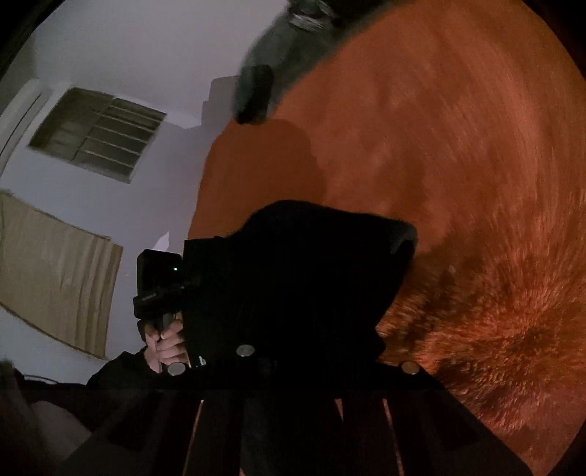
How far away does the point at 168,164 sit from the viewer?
1.170 meters

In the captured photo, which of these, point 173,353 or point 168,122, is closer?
point 173,353

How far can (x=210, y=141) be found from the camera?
132.8 cm

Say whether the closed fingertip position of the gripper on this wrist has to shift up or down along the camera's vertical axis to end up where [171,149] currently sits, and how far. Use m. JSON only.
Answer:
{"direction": "up", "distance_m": 0.650}

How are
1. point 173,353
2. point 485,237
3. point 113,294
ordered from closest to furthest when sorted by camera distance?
point 485,237
point 173,353
point 113,294

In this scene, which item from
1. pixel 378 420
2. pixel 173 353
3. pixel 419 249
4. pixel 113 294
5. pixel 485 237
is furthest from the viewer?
pixel 113 294

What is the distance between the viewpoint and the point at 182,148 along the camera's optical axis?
1.228 m

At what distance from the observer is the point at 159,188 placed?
112.5 cm

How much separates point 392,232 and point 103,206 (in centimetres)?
143.0

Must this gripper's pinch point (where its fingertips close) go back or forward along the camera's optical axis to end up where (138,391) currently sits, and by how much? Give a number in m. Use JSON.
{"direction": "back", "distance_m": 0.073}

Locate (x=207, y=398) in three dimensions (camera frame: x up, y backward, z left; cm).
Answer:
(-5.4, -6.2, 3.0)

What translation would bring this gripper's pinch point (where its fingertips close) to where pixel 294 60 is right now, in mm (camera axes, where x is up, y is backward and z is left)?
(379, -184, -3)

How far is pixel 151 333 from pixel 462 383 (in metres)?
0.391

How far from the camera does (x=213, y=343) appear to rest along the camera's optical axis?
0.225 metres

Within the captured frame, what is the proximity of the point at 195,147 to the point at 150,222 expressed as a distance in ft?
1.882

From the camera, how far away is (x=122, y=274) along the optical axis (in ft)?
3.178

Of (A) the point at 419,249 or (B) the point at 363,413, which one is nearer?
(B) the point at 363,413

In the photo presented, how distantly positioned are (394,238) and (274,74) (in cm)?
40.4

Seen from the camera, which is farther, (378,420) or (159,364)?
(159,364)

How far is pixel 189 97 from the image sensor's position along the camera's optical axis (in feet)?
3.442

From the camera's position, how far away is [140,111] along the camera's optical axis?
1097mm

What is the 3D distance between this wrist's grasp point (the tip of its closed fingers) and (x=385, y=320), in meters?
0.066

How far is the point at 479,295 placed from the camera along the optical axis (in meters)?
0.098

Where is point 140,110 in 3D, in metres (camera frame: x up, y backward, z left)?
(0.952, -1.097, 1.061)

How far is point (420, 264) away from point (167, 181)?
54.01 inches

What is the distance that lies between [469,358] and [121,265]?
1364 mm

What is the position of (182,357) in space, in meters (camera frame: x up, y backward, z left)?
(-0.185, -0.308, 0.182)
